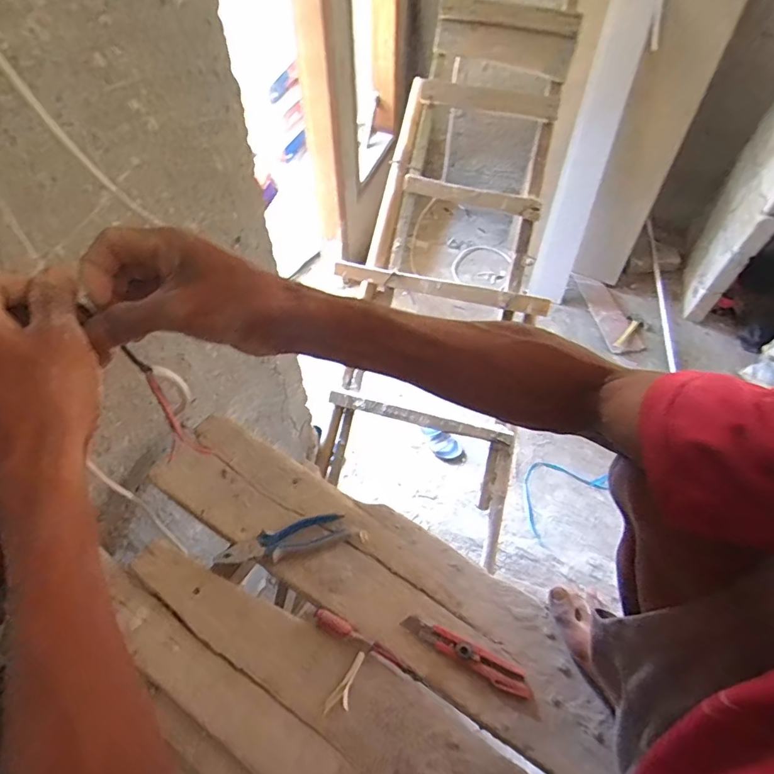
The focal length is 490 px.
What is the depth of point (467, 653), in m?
0.622
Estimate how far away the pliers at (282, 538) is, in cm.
70.8
